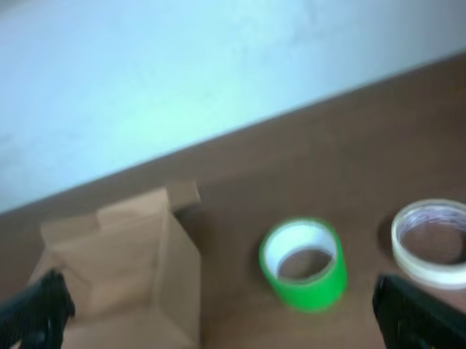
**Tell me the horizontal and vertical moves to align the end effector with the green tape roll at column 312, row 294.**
87mm right; 171mm down

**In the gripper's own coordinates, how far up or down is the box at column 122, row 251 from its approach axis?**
213mm down

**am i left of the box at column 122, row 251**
no

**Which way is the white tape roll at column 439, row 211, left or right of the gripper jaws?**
right

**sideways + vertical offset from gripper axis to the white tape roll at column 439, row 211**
242mm right; 115mm down

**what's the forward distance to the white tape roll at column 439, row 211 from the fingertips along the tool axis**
approx. 234mm

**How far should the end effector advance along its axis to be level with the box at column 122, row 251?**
approx. 284mm

